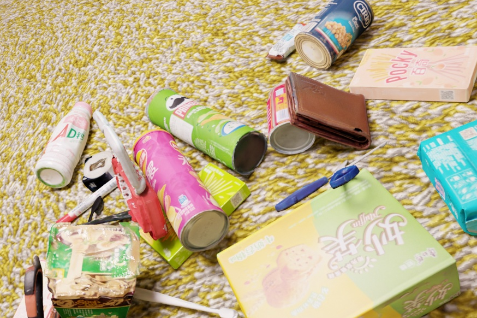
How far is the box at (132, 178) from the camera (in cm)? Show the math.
Opposite edges: (102, 113), (154, 239)
Actual size across the view ≈ 19.8 cm
Size in the image = √((154 - 102)² + (239 - 113)²) = 136 px
Focal length ≈ 500 px
Distance = focal length · actual size / size in the image = 500 · 19.8 / 136 = 72.8 cm
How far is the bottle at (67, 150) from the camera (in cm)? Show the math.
Opposite edges: (83, 102), (47, 186)
Actual size across the view ≈ 17.7 cm
Size in the image = √((83 - 47)² + (186 - 102)²) = 91 px
Distance = focal length · actual size / size in the image = 500 · 17.7 / 91 = 97.3 cm
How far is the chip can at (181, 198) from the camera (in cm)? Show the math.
Opposite edges: (139, 137), (214, 246)
Actual size across the view ≈ 18.7 cm
Size in the image = √((214 - 139)² + (246 - 137)²) = 132 px
Distance = focal length · actual size / size in the image = 500 · 18.7 / 132 = 70.8 cm
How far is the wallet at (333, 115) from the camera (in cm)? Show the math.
Opposite edges: (286, 98), (368, 125)
Actual size across the view ≈ 12.0 cm
Size in the image = √((368 - 286)² + (125 - 98)²) = 86 px
Distance = focal length · actual size / size in the image = 500 · 12.0 / 86 = 69.8 cm
